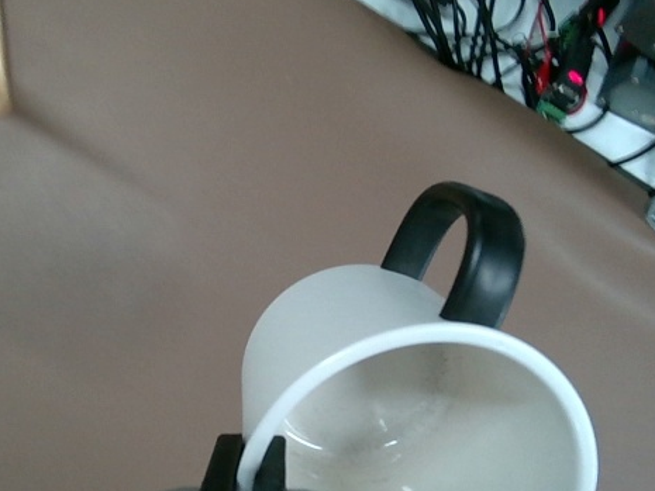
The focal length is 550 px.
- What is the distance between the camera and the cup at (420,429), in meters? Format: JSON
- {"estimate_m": 0.199}
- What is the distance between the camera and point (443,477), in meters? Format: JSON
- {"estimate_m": 0.185}
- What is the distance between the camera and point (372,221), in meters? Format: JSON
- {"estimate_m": 0.525}
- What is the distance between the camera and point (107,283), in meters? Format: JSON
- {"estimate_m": 0.472}
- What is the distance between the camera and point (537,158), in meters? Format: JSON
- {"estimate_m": 0.567}
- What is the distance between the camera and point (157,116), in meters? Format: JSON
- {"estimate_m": 0.505}
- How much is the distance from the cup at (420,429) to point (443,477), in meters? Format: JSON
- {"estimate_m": 0.019}
